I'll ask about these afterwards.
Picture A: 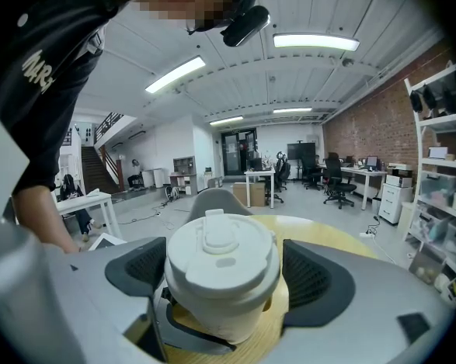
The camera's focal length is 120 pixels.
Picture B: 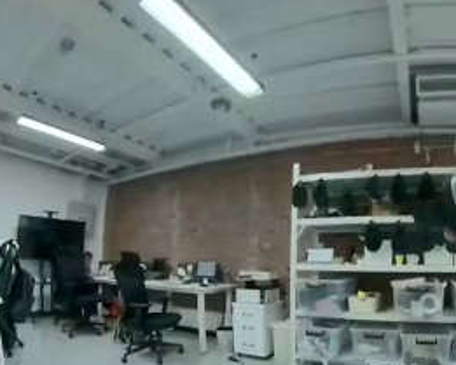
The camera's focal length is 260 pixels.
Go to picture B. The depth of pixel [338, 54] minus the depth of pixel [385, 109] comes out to -0.5 metres.
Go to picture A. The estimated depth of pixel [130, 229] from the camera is 1.9 metres.
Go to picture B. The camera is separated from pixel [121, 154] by 5.2 metres.
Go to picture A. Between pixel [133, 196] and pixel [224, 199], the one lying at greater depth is pixel [133, 196].
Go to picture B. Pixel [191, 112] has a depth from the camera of 3.8 metres.
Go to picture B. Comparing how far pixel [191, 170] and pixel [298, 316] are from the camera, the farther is pixel [191, 170].
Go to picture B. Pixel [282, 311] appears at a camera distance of 2.9 metres.
